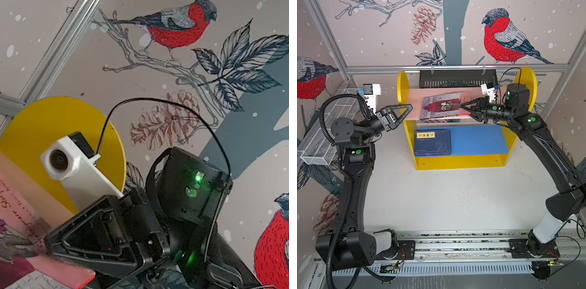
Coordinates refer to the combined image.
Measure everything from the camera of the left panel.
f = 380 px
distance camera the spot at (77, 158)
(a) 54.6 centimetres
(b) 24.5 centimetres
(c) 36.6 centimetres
c
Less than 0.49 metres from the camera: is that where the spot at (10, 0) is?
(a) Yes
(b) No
b
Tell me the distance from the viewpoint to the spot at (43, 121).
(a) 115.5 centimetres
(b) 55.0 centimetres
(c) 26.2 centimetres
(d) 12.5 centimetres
b
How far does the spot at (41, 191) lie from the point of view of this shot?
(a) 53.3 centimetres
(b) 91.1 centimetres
a
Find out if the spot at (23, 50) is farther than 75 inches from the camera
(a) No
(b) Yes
a
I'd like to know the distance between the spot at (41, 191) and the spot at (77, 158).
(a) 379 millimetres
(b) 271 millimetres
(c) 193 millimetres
c
